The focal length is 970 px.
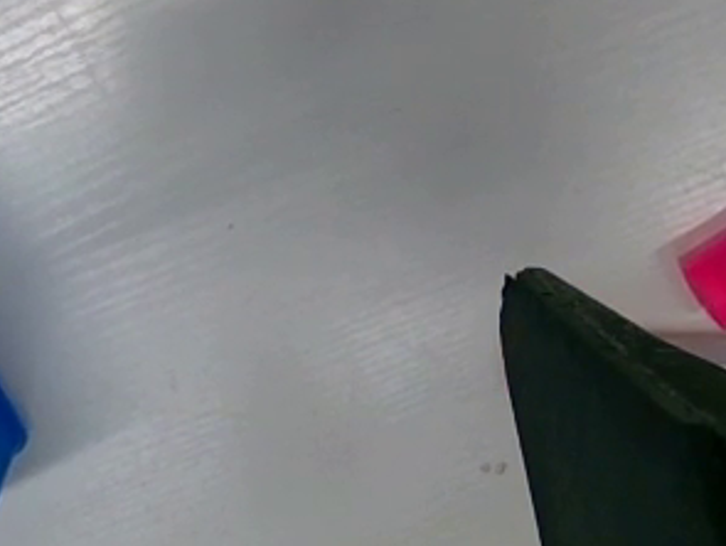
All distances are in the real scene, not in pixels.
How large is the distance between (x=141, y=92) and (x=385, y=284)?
0.331ft

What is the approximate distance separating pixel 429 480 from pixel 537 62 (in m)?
0.148

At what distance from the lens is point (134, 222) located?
1.003 ft

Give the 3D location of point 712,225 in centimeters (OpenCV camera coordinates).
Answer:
(11.5, -1.7, 33.1)

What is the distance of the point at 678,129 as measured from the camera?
319 millimetres

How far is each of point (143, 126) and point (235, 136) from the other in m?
0.029

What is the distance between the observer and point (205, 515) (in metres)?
0.343

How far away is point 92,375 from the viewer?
321 millimetres

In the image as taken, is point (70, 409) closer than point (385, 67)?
No

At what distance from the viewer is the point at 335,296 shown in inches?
12.69

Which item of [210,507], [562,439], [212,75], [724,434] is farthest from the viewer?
[210,507]

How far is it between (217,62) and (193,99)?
14 mm

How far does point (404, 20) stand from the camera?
29.6 centimetres

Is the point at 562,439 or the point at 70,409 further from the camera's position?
the point at 70,409

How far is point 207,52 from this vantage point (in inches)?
11.47

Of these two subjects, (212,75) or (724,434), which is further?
(212,75)

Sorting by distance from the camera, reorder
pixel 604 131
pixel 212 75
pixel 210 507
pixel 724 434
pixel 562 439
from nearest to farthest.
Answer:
pixel 724 434
pixel 562 439
pixel 212 75
pixel 604 131
pixel 210 507

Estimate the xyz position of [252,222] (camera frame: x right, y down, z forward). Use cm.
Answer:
(-3.6, -1.6, 31.1)

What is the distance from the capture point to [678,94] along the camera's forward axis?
0.315m

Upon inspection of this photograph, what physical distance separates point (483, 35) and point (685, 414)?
226 millimetres

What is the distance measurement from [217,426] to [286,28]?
136mm

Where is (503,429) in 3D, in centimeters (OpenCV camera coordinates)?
(4.7, 5.3, 34.6)

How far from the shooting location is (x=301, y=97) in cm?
29.9
